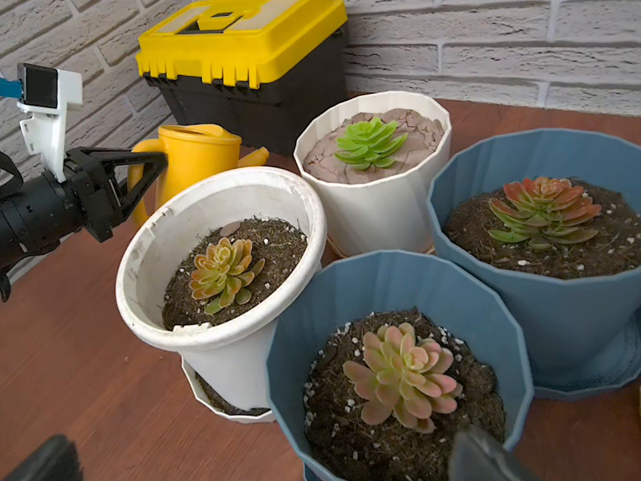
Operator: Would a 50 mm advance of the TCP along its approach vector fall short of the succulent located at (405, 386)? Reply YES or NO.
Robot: YES
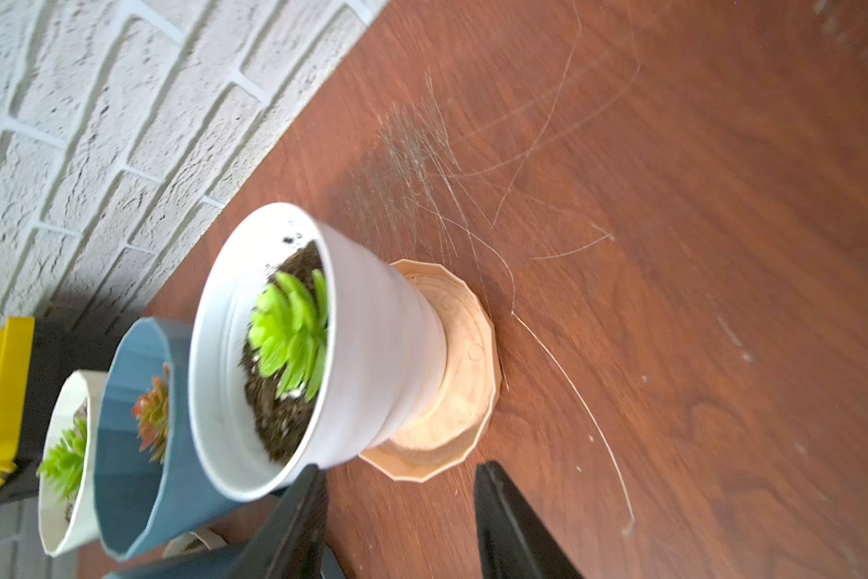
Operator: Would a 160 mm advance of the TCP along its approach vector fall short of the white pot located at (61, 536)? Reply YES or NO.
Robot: NO
